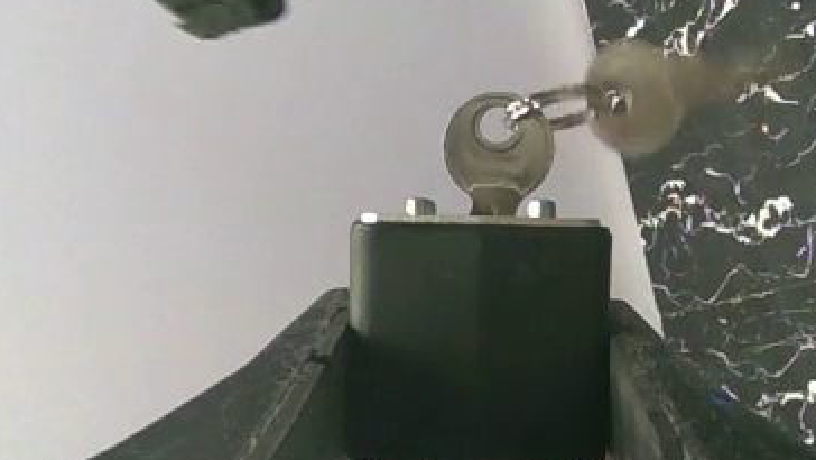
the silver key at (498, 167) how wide 1.4 cm.
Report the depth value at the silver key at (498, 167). 12.5 cm.
